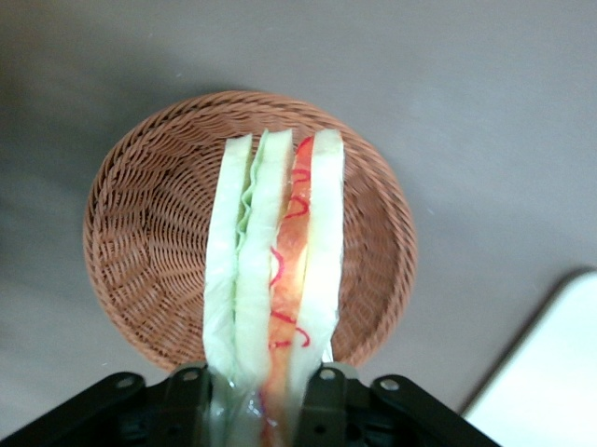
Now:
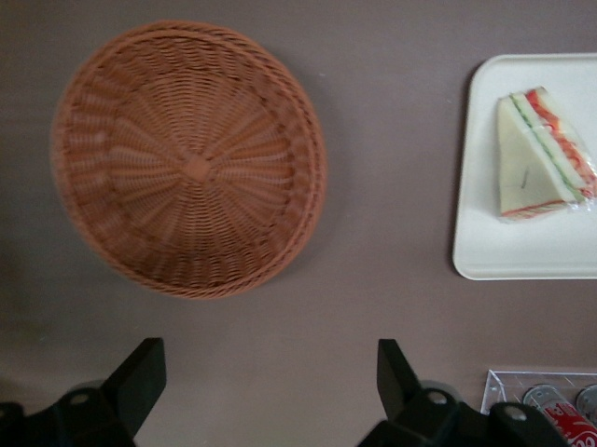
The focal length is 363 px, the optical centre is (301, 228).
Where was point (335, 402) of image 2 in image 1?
out of view
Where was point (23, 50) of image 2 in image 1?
[107, 32]
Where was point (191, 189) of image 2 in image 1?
hidden
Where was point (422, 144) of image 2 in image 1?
[488, 315]
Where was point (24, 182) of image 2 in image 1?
[39, 173]
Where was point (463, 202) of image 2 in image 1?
[495, 379]
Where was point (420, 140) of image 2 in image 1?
[488, 310]
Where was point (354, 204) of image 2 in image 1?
[393, 340]
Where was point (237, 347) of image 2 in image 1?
hidden
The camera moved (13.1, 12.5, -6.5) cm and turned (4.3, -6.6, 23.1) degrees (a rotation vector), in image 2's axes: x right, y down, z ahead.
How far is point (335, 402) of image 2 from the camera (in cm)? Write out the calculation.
Same point in image 1: out of view, so can't triangulate
Depth by eye ≈ 52.7 cm
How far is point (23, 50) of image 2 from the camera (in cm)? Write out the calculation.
Same point in image 1: (107, 32)
Lens distortion: small
With the camera's turn undone = (107, 32) rotated by (-4.3, 6.6, -23.1) degrees = (112, 150)
Parallax in y = 150 - 50 = 100 px
Pixels from centre = 150 - 228 = -78 px
Depth = (focal length * move down - pixels from centre * move ahead) / parallax = (363 * 12.5 - (-78) * (-6.5)) / 100 = (4537.5 - 507) / 100 = 4030.5 / 100 = 40.3 cm
